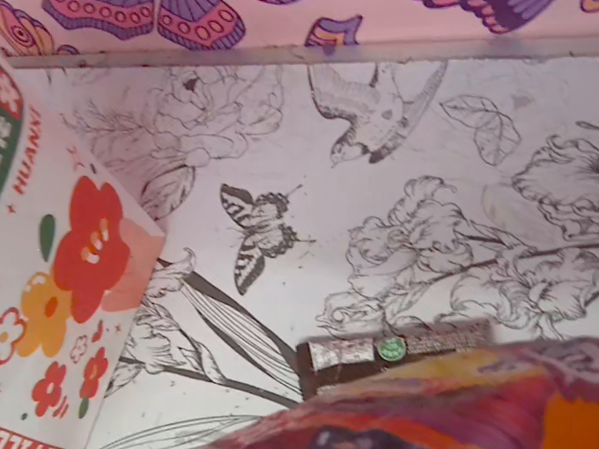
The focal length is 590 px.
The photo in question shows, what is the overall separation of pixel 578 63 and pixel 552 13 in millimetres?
48

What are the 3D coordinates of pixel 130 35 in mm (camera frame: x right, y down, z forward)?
(-178, -181, 611)

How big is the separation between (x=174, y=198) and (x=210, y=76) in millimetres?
123

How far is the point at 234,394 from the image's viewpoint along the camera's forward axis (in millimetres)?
413

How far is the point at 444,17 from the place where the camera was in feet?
1.725

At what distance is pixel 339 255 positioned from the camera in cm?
45.0

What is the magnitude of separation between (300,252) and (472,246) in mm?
117

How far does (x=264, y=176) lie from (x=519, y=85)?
0.642 feet

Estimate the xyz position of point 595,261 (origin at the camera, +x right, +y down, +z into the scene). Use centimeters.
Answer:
(17.8, 2.4, 41.4)

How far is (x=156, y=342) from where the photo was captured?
444mm

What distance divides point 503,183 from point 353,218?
102mm

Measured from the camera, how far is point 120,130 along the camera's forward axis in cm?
55.7

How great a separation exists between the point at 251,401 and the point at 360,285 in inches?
4.27

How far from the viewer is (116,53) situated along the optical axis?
62.1 cm

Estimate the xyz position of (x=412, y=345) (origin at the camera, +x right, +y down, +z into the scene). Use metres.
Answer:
(0.069, 0.075, 0.403)

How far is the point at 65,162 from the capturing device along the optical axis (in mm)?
336

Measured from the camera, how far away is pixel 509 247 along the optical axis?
16.83 inches

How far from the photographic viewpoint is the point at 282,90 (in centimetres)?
53.5
